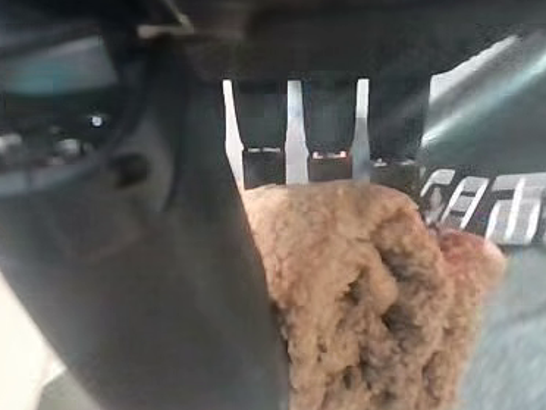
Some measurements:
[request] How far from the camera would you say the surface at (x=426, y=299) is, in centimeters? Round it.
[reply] around 9 centimeters
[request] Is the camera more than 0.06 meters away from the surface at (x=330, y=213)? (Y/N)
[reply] Y
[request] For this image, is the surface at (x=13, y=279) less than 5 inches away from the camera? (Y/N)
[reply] Y
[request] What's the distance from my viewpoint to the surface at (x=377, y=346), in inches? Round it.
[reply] around 4 inches
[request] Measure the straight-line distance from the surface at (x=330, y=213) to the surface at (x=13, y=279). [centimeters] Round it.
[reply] around 6 centimeters
